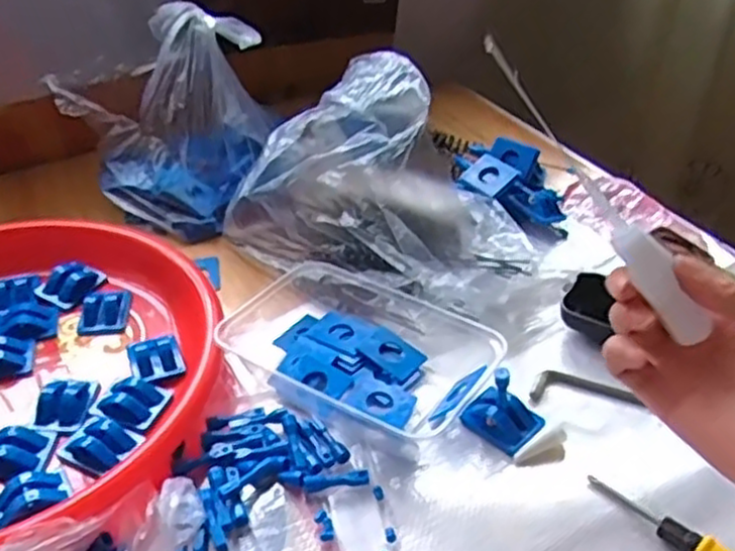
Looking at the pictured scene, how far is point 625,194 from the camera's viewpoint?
2.192 feet

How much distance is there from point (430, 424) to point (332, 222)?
0.553 ft

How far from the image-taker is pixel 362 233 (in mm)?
543

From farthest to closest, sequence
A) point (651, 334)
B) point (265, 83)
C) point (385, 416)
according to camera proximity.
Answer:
point (265, 83), point (385, 416), point (651, 334)

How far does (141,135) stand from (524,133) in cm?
38.3

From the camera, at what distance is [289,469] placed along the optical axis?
0.44m

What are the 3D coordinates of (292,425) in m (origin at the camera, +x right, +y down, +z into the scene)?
(-0.046, 0.092, 0.459)

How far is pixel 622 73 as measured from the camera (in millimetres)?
1233

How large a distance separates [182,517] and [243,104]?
1.200 feet

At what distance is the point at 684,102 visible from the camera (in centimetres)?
121.1

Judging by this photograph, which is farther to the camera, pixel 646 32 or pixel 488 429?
pixel 646 32

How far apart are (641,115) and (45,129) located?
957 mm

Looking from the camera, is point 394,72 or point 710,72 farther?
point 710,72

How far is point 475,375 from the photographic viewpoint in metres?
0.47

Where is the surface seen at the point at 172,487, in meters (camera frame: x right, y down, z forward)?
(-0.095, 0.103, 0.363)

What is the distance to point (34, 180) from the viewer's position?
725 millimetres

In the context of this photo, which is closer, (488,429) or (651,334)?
(651,334)

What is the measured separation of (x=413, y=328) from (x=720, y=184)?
0.99 meters

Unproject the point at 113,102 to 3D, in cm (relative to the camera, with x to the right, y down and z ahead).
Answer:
(-23.0, -15.7, 67.6)

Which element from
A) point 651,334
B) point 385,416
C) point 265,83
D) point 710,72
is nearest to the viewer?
point 651,334

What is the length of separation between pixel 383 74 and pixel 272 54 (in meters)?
0.32

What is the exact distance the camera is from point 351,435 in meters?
0.46

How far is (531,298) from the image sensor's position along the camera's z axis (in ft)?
1.84
